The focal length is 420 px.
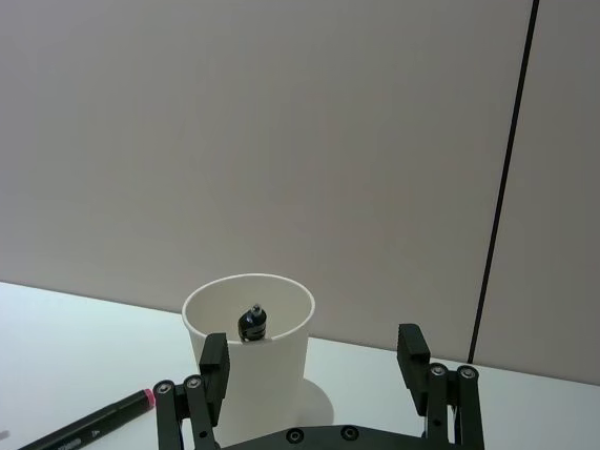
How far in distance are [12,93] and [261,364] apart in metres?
0.394

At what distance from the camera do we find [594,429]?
31.6 cm

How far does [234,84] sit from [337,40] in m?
0.098

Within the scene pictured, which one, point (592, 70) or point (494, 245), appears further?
point (494, 245)

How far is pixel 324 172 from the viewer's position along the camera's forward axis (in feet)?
1.239

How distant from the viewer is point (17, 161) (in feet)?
1.504

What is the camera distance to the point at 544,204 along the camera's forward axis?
338 millimetres

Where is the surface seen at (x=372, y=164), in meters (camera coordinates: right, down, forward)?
(0.064, -0.053, 0.364)

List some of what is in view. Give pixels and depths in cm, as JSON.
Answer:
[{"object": "cup", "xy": [248, 359], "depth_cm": 24.5}]

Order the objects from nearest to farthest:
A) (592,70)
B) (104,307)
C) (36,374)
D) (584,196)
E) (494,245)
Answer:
(592,70), (584,196), (494,245), (36,374), (104,307)

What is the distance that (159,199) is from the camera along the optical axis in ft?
1.419

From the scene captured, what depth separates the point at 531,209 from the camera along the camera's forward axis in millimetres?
343

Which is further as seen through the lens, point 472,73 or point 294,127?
point 294,127

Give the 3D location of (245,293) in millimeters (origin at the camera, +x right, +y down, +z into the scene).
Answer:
(-43, 54, 324)

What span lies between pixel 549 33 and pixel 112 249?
46.4 cm

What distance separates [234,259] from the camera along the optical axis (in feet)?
1.436

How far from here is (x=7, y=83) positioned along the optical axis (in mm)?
423

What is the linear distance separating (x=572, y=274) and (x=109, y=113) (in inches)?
17.90
